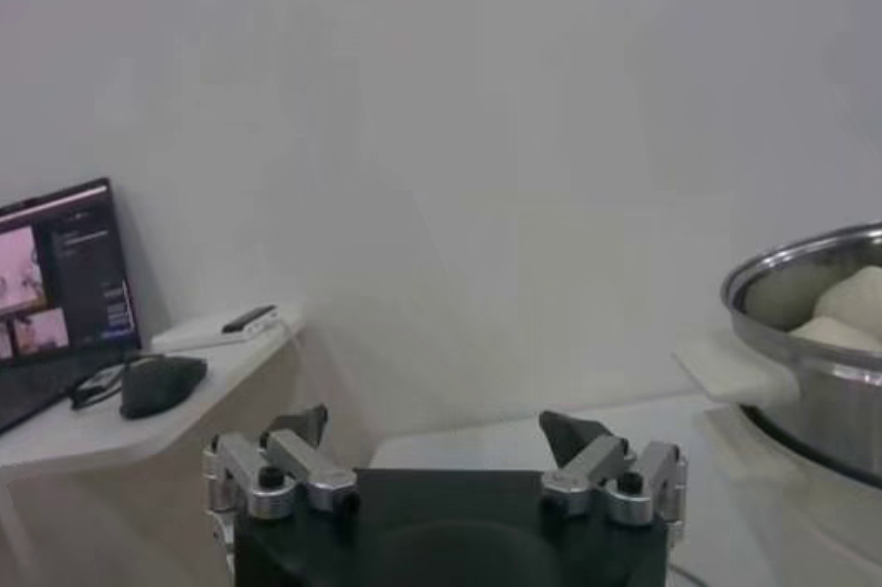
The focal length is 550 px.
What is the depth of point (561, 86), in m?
0.638
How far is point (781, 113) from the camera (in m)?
0.601
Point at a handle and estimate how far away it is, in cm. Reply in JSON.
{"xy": [745, 379], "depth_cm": 30.9}
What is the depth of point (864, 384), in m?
0.258
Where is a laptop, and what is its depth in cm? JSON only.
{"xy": [32, 276], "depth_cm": 80.5}
